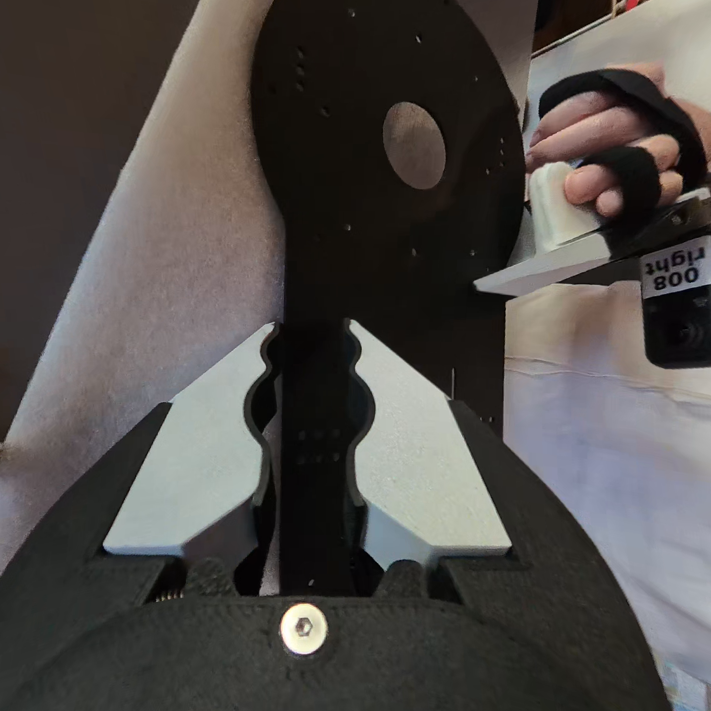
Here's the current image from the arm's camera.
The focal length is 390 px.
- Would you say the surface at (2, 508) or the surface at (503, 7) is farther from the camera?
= surface at (503, 7)
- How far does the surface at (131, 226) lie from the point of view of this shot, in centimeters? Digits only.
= 10.7
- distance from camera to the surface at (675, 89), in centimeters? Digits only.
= 236.2
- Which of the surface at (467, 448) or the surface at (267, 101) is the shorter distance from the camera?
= surface at (467, 448)
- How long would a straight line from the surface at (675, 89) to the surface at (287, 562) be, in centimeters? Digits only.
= 321.6
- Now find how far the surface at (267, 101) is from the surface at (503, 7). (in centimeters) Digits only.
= 32.7
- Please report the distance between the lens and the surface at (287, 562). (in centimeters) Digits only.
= 14.5
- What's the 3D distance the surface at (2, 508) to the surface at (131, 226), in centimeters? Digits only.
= 8.1
